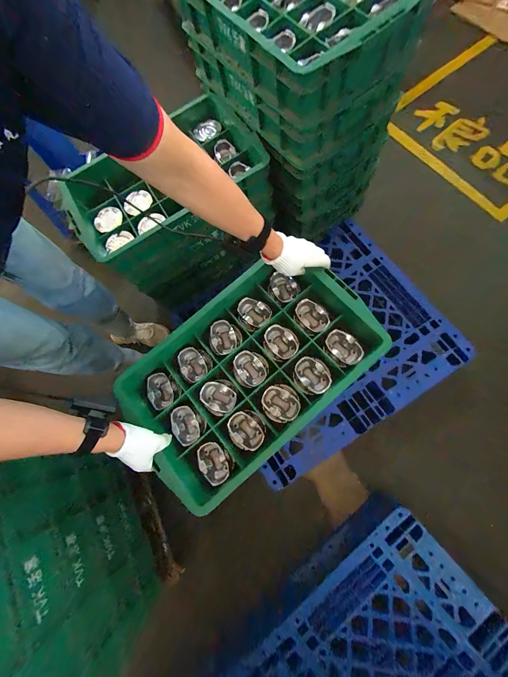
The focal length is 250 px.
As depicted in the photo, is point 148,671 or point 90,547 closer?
point 148,671

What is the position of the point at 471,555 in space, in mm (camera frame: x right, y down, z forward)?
(594, 592, 686)

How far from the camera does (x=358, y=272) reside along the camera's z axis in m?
0.930

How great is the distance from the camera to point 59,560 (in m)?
0.502

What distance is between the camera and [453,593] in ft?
2.220

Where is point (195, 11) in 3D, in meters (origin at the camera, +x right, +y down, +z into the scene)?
(-0.130, -0.727, 0.558)

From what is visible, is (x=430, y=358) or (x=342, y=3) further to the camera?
(x=430, y=358)

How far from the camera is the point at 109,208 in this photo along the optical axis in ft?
2.258

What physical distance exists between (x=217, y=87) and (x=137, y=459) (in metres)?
0.935

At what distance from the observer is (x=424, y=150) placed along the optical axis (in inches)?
45.97

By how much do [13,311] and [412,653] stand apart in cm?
126.7

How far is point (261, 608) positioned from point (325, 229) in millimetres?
1178

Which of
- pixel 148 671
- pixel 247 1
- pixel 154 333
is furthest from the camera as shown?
pixel 154 333

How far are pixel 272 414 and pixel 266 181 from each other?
66.3cm

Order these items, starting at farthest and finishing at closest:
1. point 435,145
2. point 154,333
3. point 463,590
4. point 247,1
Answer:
1. point 435,145
2. point 154,333
3. point 463,590
4. point 247,1

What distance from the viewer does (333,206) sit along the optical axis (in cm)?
83.8

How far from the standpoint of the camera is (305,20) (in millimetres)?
512

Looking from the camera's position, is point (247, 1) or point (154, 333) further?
point (154, 333)

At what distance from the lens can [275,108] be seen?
529mm

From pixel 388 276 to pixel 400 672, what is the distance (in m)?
1.096

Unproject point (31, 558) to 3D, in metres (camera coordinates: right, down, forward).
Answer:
(-0.414, 0.410, 0.468)

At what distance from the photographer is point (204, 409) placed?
21.90 inches

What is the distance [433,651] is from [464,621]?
4.33 inches
